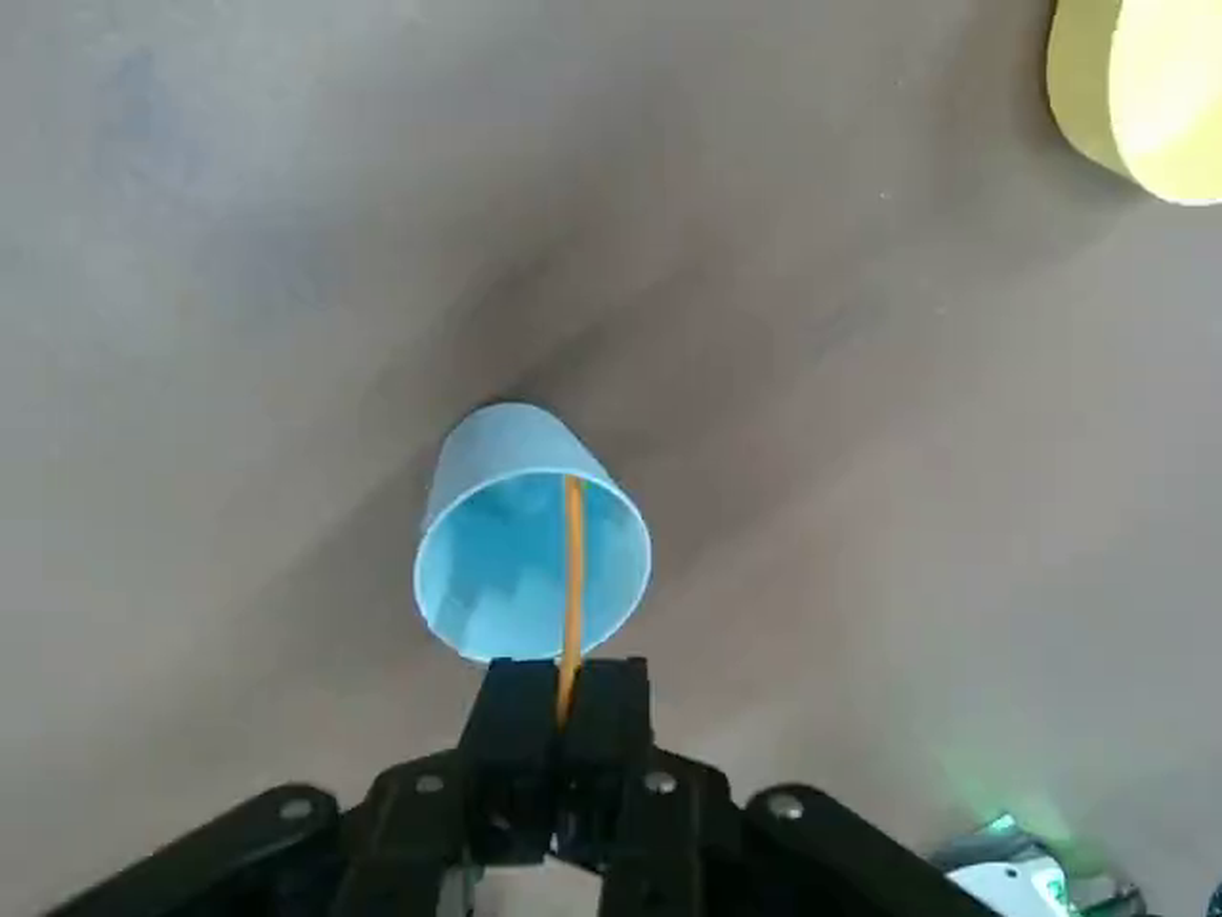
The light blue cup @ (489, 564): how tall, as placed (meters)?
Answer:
0.076 metres.
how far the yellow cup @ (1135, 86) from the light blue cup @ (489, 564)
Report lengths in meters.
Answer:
0.316 metres.
